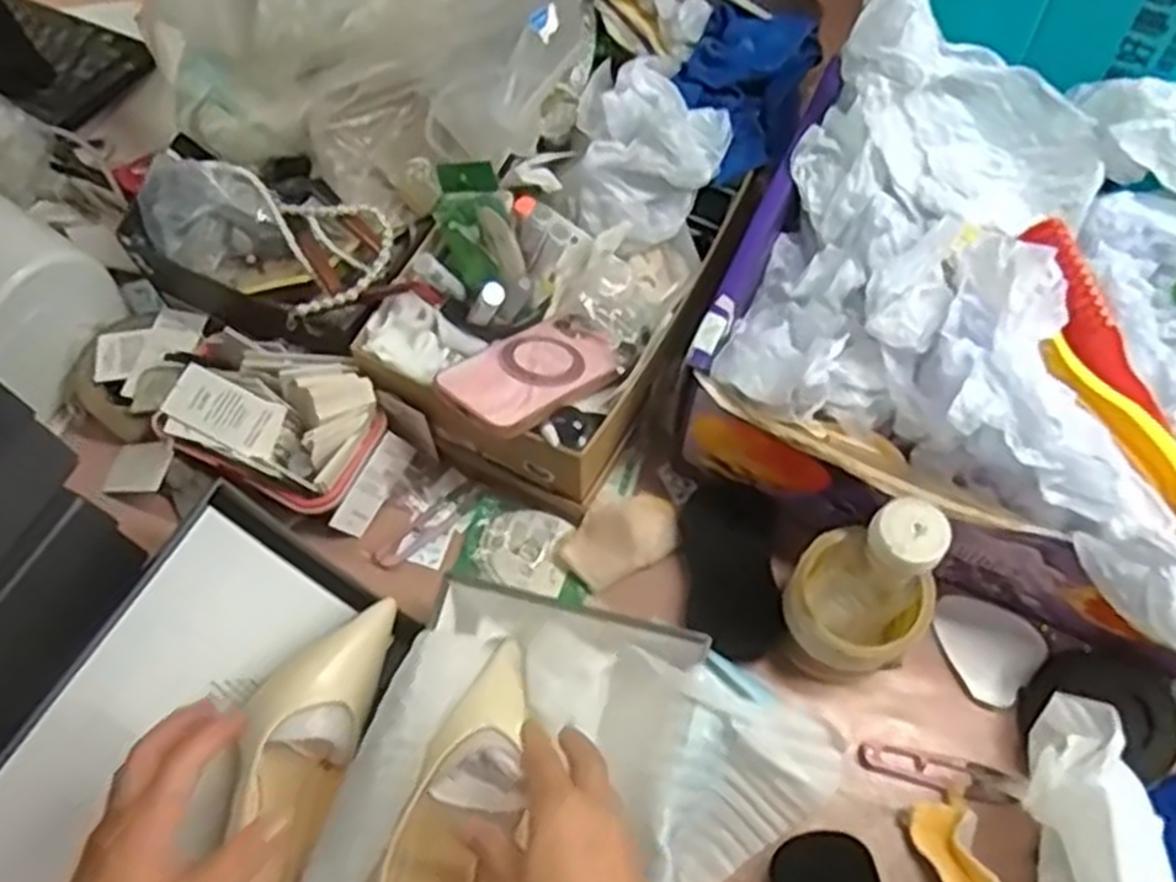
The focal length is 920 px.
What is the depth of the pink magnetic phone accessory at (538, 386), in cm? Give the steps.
Endpoints: (464, 414), (602, 337)
Physical size: about 10.8 cm
Apparent size = sqrt((602 - 464)^2 + (414 - 337)^2) = 158 px
Depth = focal length * physical size / apparent size = 920 * 10.8 / 158 = 62.9 cm
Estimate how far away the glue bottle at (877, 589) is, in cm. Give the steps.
Endpoints: (891, 499), (891, 666)
Physical size: about 10.5 cm
Apparent size = 666 - 499 = 167 px
Depth = focal length * physical size / apparent size = 920 * 10.5 / 167 = 57.8 cm
